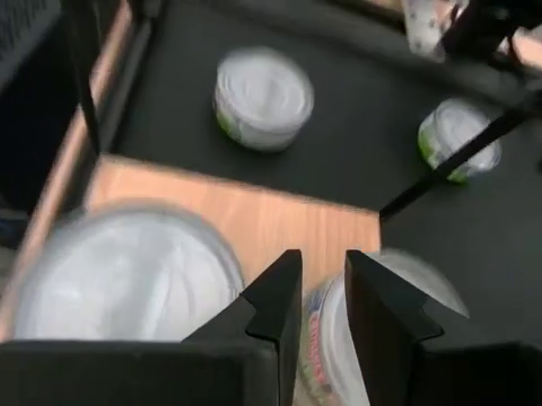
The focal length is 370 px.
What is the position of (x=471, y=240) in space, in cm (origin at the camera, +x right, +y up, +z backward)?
(20.3, -3.8, -35.7)

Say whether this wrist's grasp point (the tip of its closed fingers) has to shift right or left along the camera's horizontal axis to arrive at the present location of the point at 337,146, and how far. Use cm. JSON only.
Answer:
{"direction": "right", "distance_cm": 4.9}

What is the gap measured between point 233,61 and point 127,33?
9.2 cm

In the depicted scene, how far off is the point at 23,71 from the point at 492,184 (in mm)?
707

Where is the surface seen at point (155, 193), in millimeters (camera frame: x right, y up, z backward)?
(-71, 6, -229)

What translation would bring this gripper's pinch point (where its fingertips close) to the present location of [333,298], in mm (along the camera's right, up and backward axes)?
(11, -22, -51)

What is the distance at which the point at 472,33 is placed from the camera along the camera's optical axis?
0.424 meters

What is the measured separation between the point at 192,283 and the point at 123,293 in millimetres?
26

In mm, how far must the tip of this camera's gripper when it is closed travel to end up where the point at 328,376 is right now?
64

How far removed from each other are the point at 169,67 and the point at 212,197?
0.162 meters

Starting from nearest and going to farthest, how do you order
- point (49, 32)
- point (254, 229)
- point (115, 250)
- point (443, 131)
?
point (115, 250) → point (254, 229) → point (443, 131) → point (49, 32)

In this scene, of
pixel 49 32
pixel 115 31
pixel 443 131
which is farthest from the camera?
pixel 49 32

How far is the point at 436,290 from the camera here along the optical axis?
6.94 inches

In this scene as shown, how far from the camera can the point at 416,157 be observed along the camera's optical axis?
1.260 feet

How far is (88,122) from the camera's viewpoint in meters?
0.201

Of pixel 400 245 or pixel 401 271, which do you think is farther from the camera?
pixel 400 245

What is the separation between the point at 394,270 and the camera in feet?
0.573

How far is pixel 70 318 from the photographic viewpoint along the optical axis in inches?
5.22

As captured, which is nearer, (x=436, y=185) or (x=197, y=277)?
(x=197, y=277)

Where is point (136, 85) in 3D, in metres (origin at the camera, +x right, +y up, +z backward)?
(-0.110, 0.097, -0.307)

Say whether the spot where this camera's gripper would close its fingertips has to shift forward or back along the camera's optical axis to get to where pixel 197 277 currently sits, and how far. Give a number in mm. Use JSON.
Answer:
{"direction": "forward", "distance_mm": 42}

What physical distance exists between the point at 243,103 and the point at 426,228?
0.208 m

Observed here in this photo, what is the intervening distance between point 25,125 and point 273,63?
53.5 cm

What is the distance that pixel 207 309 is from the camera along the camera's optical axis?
14.7 cm

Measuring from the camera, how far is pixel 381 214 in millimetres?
275

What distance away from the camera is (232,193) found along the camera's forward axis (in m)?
0.245

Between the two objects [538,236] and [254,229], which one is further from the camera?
[538,236]
